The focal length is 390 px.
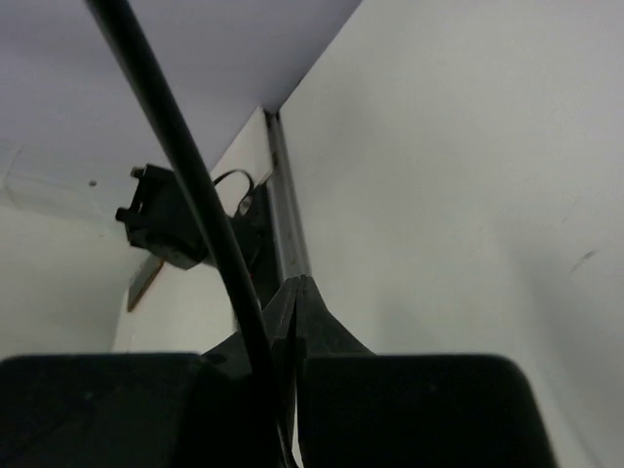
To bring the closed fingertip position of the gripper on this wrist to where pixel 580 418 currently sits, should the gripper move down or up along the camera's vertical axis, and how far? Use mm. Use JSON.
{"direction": "down", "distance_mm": 61}

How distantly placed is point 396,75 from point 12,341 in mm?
1259

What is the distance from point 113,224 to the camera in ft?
1.203

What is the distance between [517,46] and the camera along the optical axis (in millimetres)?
264

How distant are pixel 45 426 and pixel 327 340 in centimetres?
6.2

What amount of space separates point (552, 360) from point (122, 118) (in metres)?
0.653

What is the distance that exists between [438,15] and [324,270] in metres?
0.255

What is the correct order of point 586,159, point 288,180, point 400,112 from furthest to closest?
point 288,180
point 400,112
point 586,159

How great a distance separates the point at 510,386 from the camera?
3.2 cm

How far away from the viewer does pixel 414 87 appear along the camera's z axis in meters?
0.339

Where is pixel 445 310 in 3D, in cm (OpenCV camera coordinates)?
(8.1, 4.6, 23.9)

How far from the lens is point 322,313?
0.106 meters

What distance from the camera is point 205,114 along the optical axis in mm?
630

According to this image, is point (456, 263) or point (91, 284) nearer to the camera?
point (456, 263)

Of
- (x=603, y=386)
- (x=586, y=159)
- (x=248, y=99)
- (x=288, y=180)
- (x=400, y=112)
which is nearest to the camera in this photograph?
(x=603, y=386)

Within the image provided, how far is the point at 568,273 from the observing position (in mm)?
191

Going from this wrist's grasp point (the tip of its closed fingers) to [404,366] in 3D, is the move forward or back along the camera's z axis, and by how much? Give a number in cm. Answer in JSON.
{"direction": "back", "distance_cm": 11.6}

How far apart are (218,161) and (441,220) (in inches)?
20.37

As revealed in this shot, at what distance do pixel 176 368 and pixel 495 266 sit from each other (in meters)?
0.223

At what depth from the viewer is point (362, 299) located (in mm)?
300

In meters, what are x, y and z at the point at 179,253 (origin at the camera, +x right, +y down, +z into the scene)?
(-0.130, 0.017, 0.375)

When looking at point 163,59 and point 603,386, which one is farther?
point 163,59

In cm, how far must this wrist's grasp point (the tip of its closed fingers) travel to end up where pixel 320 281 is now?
20.4

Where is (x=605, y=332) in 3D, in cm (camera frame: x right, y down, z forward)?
(13.1, 4.3, 17.1)

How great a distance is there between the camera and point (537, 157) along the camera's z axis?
0.737 feet

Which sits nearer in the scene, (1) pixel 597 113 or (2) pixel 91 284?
(1) pixel 597 113

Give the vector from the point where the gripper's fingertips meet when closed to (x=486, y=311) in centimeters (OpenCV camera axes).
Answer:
(10.3, 2.3, 6.9)
